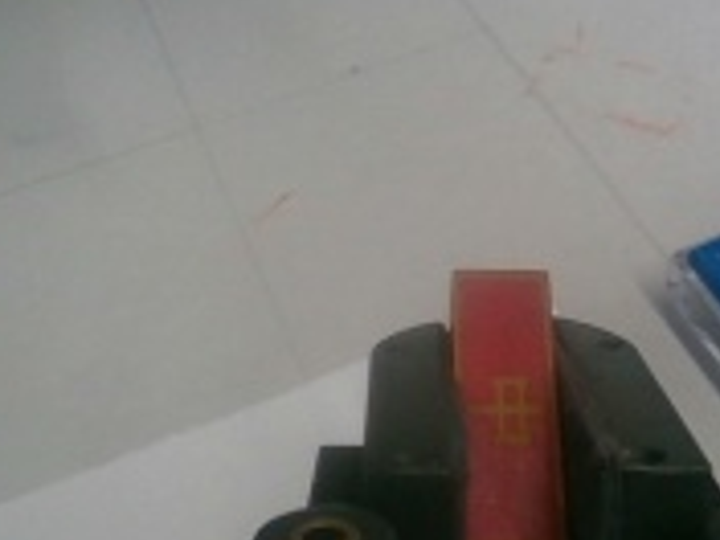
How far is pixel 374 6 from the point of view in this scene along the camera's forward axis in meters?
0.289

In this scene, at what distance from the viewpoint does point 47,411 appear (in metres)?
0.209

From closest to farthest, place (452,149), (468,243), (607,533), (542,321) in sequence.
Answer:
(607,533)
(542,321)
(468,243)
(452,149)

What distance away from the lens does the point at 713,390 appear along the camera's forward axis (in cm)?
18.9

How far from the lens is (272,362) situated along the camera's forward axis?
210 millimetres

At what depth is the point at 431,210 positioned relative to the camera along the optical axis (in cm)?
23.3

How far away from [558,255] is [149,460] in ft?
0.354

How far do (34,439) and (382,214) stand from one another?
0.100 meters

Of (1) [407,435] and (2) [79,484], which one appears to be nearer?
(1) [407,435]

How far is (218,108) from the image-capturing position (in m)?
0.267

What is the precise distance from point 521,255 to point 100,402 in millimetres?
107

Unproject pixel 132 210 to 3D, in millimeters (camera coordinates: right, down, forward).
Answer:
(-61, -15, 246)

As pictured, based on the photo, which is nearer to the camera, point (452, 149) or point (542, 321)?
point (542, 321)

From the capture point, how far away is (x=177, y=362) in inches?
8.39

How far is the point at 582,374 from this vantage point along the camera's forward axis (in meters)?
0.090

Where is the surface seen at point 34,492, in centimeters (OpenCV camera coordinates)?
(-7.0, 4.8, 19.2)

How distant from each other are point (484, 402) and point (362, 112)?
17.7 cm

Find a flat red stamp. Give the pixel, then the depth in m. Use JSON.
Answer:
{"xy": [505, 452], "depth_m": 0.089}
